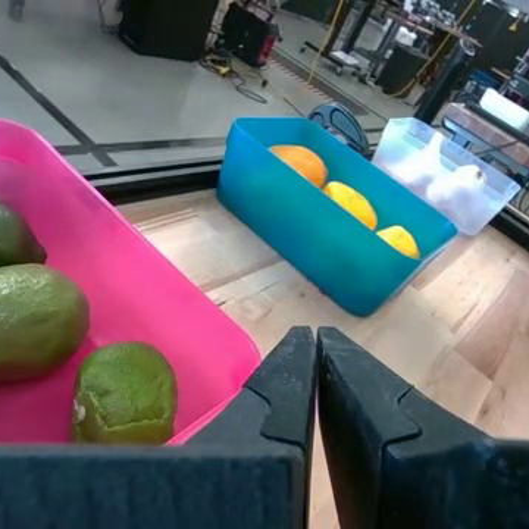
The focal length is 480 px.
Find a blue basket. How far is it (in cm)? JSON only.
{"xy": [341, 256], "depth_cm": 34.4}
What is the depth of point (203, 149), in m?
2.59
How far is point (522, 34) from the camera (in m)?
4.51
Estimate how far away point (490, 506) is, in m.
0.04
